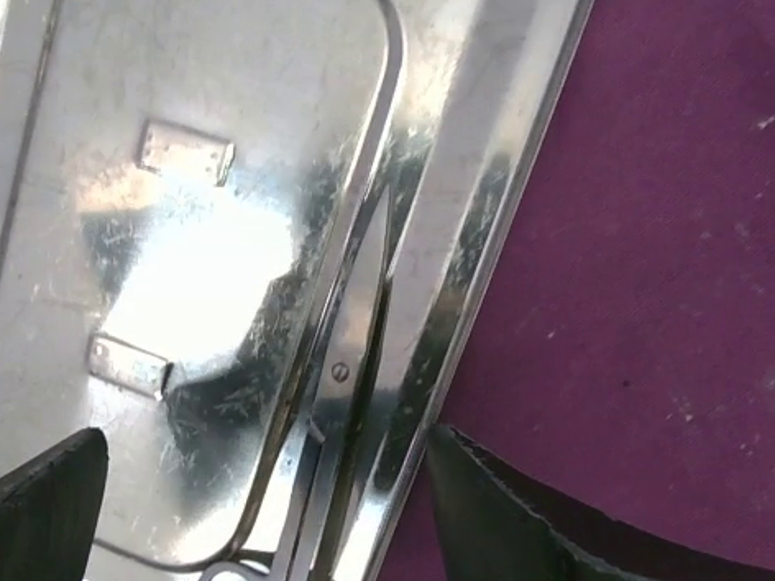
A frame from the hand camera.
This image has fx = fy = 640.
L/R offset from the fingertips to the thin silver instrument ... Right: 17 mm.
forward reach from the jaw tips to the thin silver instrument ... 20 mm.
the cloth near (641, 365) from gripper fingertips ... 91 mm.
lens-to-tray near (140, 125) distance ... 167 mm.
